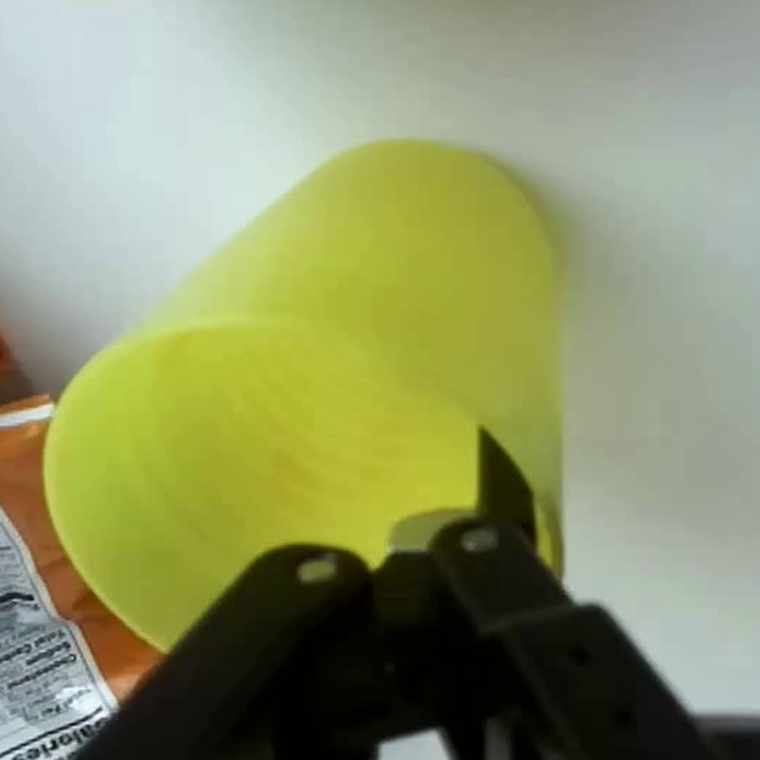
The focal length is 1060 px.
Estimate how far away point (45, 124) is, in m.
0.22
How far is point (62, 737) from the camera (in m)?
0.26
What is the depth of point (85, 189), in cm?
22.5
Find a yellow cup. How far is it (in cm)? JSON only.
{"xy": [274, 421], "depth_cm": 20.3}
